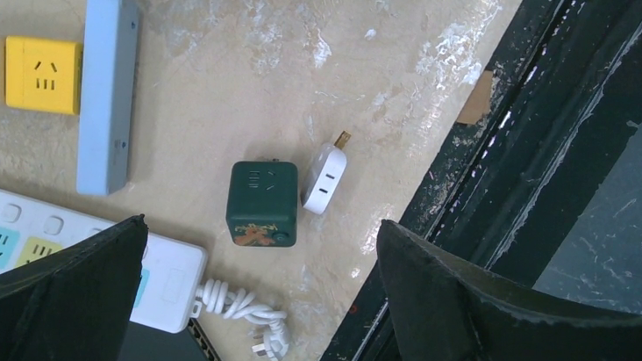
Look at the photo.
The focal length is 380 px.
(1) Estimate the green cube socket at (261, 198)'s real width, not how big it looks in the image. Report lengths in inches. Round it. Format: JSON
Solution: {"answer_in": 2}
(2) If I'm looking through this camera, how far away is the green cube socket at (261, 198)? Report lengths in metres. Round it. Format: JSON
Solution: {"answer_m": 0.30}
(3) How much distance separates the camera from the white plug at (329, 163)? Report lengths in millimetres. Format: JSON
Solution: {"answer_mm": 298}
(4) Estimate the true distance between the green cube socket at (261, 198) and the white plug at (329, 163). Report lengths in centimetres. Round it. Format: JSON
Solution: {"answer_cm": 6}
